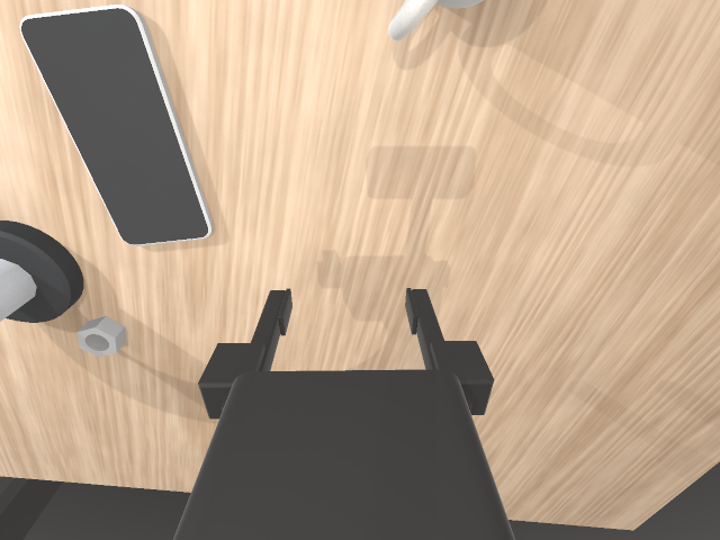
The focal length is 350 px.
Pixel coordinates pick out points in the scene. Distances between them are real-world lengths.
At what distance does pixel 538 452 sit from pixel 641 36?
18.31 inches

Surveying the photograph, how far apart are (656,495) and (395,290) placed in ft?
1.874

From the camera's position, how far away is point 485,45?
0.229 m

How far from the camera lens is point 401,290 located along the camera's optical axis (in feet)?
1.063

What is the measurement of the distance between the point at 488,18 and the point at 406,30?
0.095 m

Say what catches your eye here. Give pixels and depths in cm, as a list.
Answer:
- nut [98,343]: 33.0 cm
- phone [120,119]: 23.6 cm

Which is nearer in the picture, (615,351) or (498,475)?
(615,351)

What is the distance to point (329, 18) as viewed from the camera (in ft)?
0.718

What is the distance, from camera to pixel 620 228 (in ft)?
0.987

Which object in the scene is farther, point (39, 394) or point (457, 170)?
point (39, 394)

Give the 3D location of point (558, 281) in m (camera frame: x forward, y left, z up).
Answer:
(0.326, -0.187, -0.011)

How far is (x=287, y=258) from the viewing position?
30.2 centimetres

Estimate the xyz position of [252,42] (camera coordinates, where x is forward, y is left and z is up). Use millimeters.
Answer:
(224, 70, 148)

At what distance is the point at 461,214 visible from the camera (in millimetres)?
288

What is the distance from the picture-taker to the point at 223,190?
271mm

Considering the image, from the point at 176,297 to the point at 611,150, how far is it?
38.6 cm

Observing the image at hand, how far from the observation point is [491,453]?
0.459 metres

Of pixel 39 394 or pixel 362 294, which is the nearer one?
pixel 362 294
